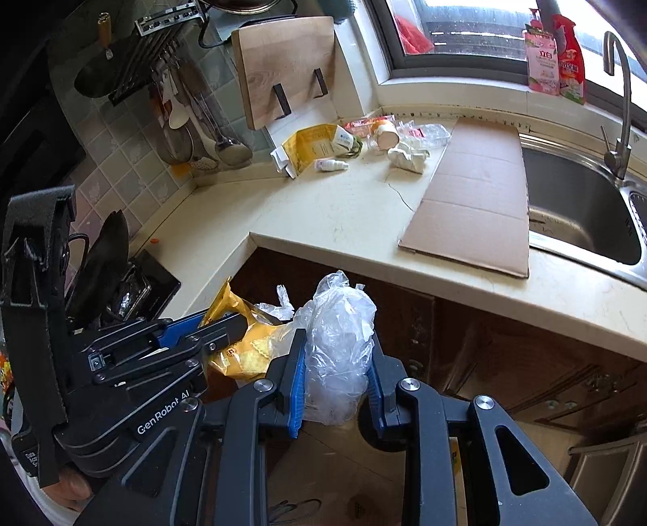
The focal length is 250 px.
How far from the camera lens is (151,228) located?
2.550ft

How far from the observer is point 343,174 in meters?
0.500

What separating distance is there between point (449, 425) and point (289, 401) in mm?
51

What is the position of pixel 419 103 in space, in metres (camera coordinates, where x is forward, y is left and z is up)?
(0.620, -0.272, 0.529)

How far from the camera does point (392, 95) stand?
642mm

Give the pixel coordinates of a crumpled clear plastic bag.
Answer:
(335, 344)

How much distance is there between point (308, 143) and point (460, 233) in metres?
0.444

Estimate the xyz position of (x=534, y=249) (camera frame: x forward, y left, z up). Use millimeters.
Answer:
(260, -275, 35)

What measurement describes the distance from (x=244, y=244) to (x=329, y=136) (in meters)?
0.331

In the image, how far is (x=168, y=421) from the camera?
0.177 feet

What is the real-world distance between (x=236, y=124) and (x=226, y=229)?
29.8 cm

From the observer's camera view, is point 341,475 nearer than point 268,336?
No

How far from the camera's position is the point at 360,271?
37.8 centimetres

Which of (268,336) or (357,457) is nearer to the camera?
(268,336)

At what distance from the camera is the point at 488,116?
512mm

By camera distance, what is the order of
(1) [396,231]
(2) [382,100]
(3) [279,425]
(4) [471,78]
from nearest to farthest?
(3) [279,425] < (1) [396,231] < (4) [471,78] < (2) [382,100]

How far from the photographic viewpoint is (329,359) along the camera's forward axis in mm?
107

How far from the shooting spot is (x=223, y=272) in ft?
1.467
